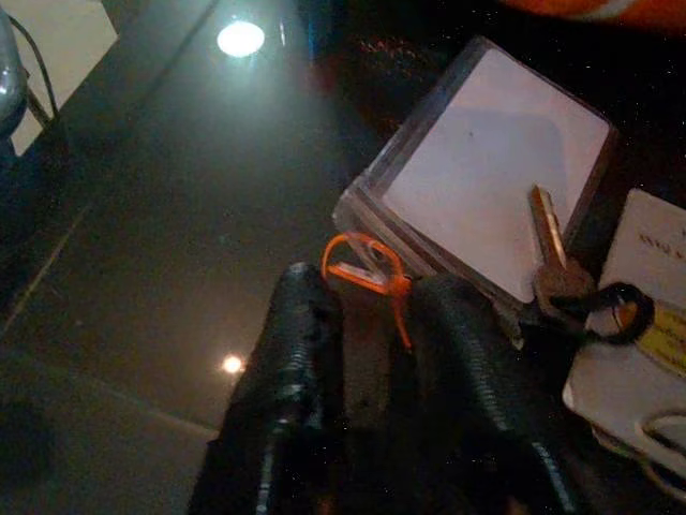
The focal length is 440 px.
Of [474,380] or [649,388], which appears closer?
[474,380]

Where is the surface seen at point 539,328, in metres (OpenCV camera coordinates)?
(0.052, 0.020, 0.109)

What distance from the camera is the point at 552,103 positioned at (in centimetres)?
14.5

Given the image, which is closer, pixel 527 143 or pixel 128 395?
pixel 128 395

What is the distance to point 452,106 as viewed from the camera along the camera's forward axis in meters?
0.136

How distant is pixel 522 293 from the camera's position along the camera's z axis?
115mm

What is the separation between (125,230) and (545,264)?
119 mm

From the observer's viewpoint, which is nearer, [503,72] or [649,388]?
[649,388]

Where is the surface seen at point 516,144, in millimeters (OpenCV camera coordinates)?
(56, -34, 135)

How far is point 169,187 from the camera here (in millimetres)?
133

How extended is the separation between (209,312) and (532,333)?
8.6 cm

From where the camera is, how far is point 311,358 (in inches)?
2.66

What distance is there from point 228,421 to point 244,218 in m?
0.075

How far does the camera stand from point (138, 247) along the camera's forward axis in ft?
0.402

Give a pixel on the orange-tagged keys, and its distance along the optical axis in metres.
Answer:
[363, 274], 0.119 metres

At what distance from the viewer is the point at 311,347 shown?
69 mm

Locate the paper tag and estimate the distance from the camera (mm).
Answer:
(667, 339), 103 mm

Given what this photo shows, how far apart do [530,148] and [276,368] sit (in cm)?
11.2

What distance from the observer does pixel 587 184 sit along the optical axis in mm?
137
